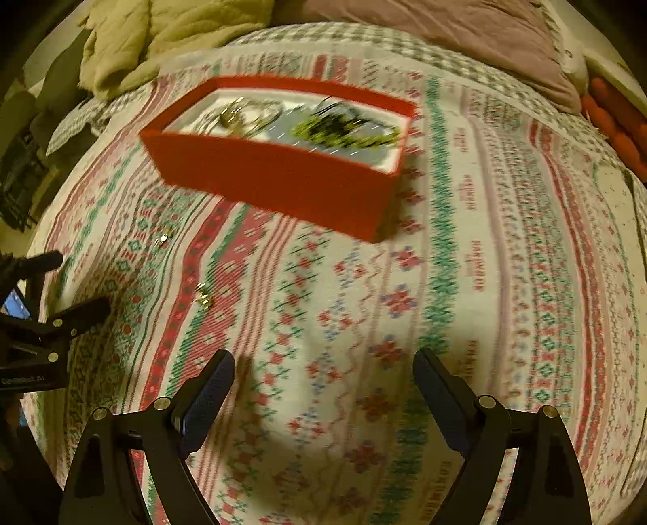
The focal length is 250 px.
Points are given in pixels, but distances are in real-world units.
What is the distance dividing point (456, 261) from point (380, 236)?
0.052 m

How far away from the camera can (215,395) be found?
0.286 ft

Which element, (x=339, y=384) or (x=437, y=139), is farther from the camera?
(x=437, y=139)

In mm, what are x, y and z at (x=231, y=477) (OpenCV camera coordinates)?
(-48, 100, 94)

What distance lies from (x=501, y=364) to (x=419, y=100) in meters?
0.300

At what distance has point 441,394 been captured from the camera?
7.9 cm

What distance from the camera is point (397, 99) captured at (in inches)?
5.26

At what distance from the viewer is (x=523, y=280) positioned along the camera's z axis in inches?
5.34

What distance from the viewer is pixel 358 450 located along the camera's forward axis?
0.104m

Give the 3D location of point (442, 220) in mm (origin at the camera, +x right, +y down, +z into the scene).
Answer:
(83, -45, 158)

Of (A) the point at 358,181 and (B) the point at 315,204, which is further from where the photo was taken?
(B) the point at 315,204

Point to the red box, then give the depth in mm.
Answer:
[282,182], 128 mm

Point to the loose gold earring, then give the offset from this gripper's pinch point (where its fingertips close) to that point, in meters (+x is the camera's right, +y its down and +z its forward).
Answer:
(204, 293), offset (-0.073, -0.031, 0.007)

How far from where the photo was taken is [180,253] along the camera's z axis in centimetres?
14.5

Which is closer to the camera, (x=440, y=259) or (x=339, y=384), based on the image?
(x=339, y=384)

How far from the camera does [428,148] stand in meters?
0.187

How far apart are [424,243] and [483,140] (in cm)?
16.4

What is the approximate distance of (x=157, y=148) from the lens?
5.05 inches

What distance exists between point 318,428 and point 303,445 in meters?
0.012
